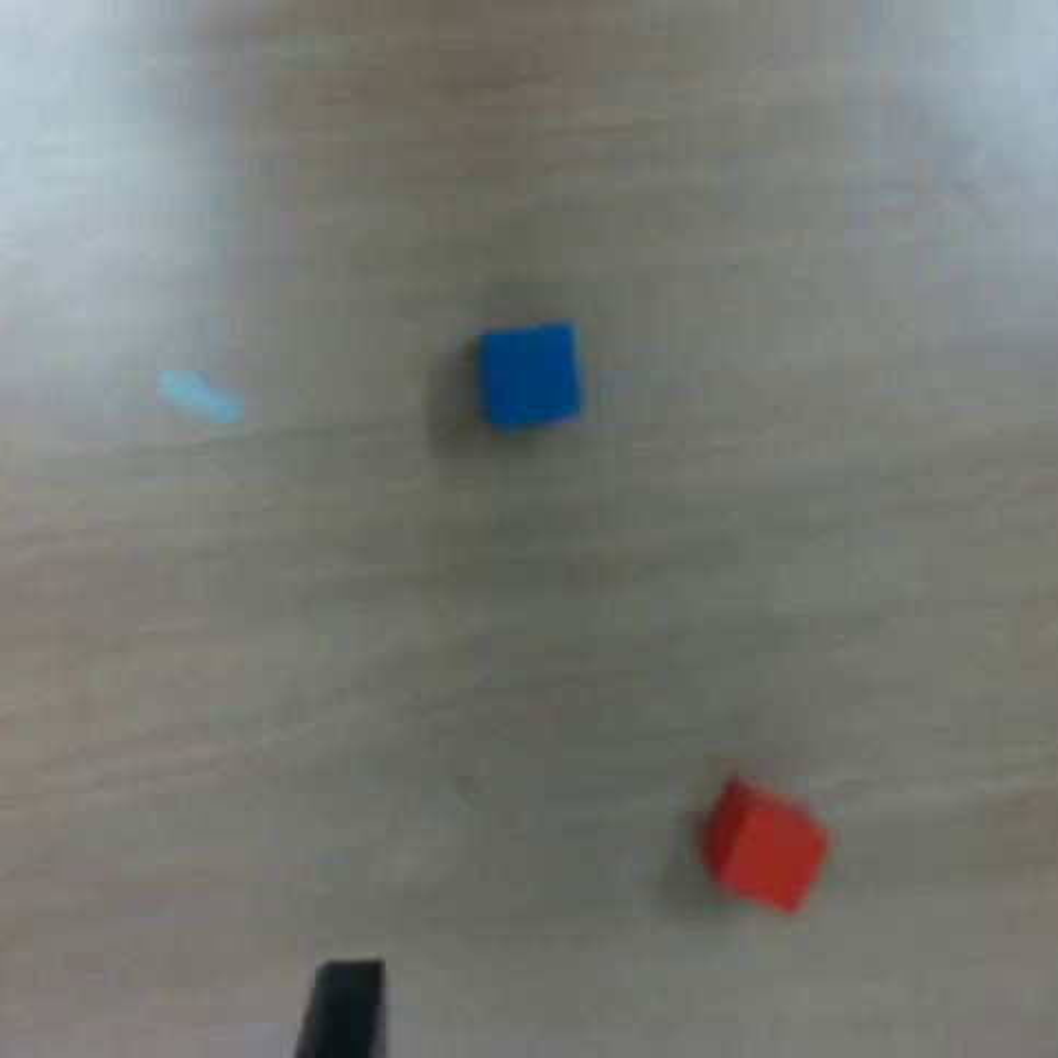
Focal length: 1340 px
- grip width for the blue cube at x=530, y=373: 2.9 cm.
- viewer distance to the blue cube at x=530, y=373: 36.6 cm.
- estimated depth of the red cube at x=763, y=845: 38.6 cm.
